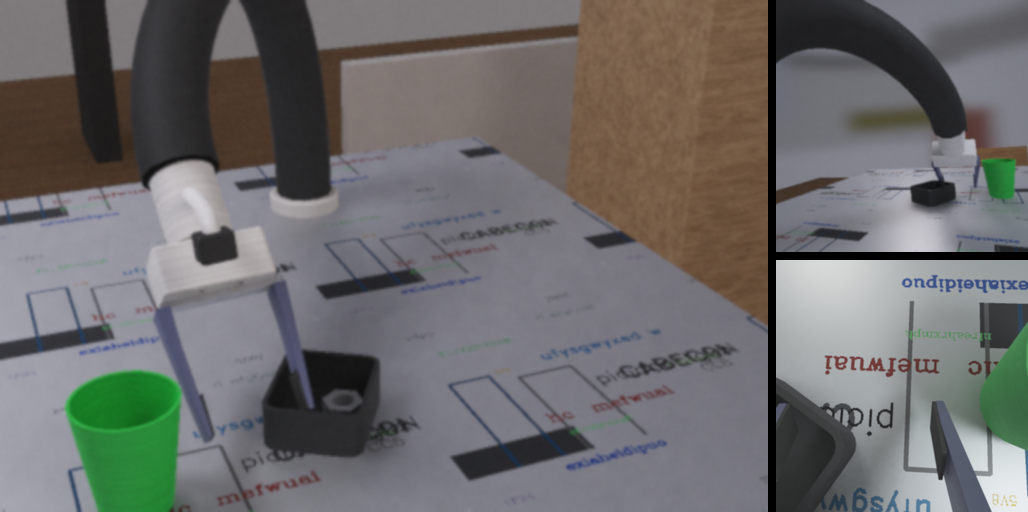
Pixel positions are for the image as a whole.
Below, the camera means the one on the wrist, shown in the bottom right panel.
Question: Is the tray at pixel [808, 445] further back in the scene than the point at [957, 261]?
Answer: no

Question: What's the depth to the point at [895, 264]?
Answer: 206 millimetres

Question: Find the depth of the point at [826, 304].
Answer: 199 millimetres

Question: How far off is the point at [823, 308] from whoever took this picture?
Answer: 198 millimetres

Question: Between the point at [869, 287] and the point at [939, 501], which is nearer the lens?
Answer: the point at [939, 501]

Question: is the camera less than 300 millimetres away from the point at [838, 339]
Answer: yes

